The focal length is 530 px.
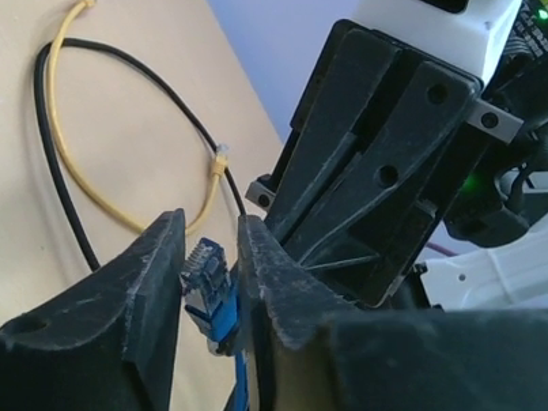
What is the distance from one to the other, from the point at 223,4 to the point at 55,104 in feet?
1.670

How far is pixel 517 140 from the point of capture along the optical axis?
0.282m

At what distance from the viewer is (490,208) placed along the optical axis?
0.996 feet

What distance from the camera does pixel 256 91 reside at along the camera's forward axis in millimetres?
836

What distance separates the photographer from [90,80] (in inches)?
16.66

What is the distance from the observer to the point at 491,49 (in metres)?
0.200

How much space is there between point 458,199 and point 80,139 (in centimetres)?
26.2

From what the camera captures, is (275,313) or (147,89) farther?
(147,89)

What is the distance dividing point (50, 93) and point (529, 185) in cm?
31.3

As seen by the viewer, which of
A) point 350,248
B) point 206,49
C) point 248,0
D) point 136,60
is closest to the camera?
point 350,248

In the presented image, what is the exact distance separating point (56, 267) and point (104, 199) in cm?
7.2

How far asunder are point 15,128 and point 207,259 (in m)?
0.252

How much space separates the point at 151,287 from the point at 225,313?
0.057 m

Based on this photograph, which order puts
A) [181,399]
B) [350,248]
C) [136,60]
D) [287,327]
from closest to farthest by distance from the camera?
1. [287,327]
2. [350,248]
3. [181,399]
4. [136,60]

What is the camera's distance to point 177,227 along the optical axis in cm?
14.1

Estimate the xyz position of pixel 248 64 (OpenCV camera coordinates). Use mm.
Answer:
(-41, -221, 823)

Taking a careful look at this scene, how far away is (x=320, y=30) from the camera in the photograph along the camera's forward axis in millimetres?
786

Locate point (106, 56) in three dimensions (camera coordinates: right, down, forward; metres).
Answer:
(-0.151, -0.134, 0.461)

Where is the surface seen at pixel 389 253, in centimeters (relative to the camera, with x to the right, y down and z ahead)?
(4.6, 1.9, 22.1)

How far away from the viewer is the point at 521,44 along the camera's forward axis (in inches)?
9.53

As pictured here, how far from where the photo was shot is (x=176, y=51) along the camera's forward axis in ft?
1.979

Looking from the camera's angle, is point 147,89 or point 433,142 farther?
point 147,89

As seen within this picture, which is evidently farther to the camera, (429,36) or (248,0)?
(248,0)
